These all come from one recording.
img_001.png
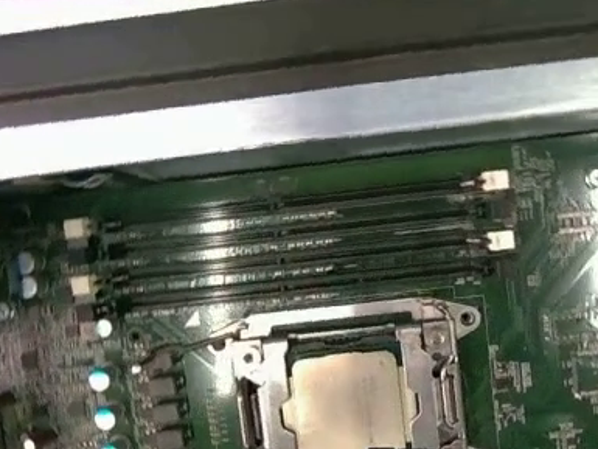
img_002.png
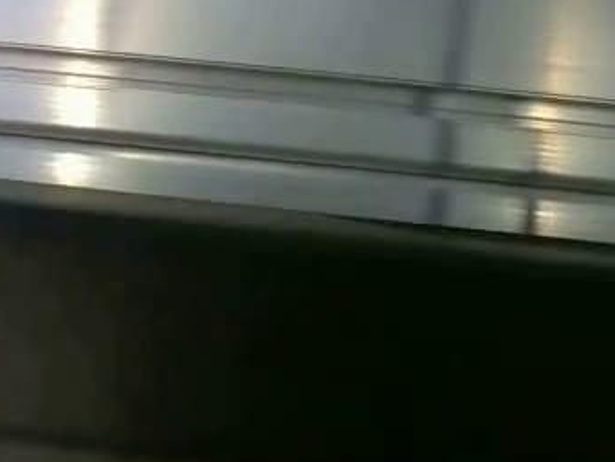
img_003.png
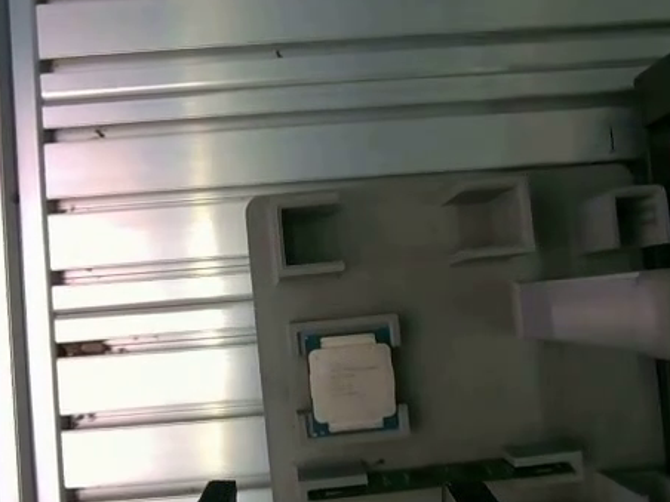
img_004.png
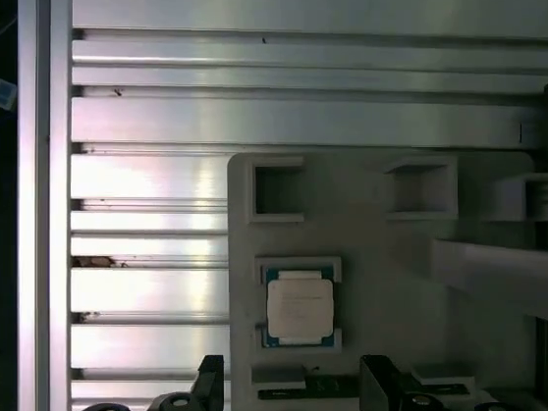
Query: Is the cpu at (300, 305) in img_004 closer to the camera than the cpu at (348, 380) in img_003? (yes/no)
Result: Yes.
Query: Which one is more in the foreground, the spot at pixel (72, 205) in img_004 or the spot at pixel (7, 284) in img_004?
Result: The spot at pixel (72, 205) in img_004.
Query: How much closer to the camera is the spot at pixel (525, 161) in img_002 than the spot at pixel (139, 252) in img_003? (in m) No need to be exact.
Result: 0.10 m.
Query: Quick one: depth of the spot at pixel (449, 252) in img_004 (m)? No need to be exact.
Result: 0.25 m.
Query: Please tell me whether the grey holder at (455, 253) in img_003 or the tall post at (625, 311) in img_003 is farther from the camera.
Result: The grey holder.
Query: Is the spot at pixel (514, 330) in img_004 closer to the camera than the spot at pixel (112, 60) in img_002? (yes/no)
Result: No.
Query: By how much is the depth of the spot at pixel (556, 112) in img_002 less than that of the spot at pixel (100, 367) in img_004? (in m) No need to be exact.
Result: 0.05 m.
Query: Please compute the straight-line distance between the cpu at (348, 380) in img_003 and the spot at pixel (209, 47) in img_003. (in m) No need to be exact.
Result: 0.20 m.
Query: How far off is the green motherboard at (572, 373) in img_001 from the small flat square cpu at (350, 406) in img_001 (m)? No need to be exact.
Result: 0.09 m.
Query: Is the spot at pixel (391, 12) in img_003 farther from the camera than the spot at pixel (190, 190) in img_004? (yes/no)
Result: Yes.
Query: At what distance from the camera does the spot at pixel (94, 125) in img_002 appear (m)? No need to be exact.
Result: 0.21 m.
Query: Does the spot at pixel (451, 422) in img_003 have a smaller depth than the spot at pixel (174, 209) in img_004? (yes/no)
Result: No.
